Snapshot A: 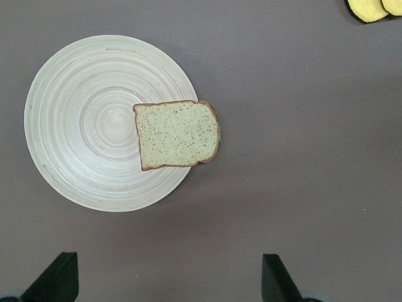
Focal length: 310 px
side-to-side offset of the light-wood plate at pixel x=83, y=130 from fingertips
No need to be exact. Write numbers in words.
Left by one hundred eighty millimetres.

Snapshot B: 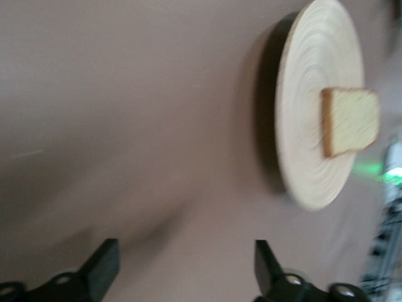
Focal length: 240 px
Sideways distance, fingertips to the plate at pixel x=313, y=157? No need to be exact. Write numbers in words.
Right by one hundred eighty-eight millimetres.

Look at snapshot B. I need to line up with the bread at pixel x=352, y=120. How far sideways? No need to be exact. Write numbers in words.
Right by two hundred seventy-two millimetres.

